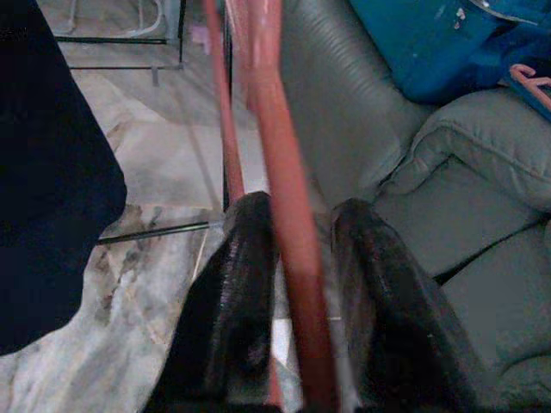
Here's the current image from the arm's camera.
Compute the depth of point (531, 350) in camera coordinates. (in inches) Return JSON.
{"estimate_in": 18.5}
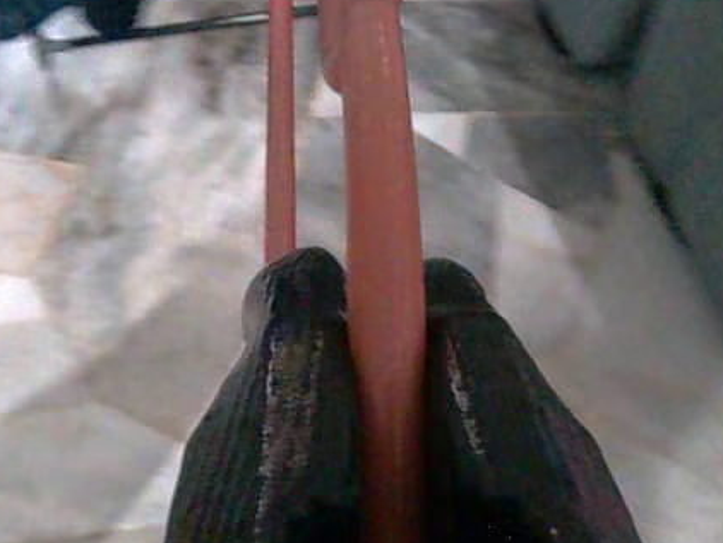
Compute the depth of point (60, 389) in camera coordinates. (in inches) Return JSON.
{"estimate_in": 31.9}
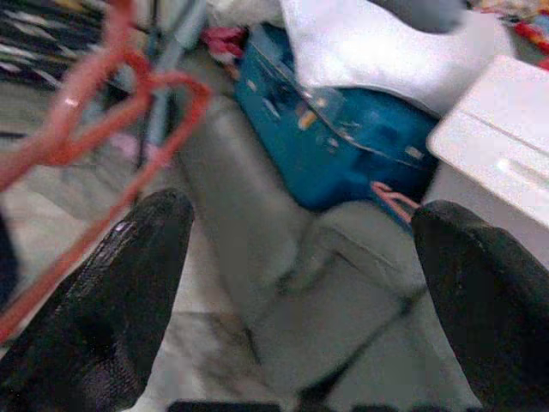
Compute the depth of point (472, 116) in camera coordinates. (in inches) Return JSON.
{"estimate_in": 23.9}
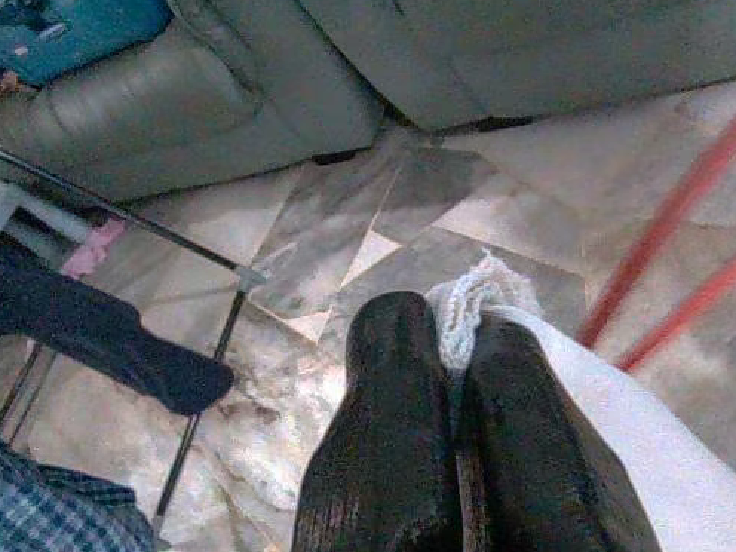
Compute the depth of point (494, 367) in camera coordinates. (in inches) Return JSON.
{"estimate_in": 2.9}
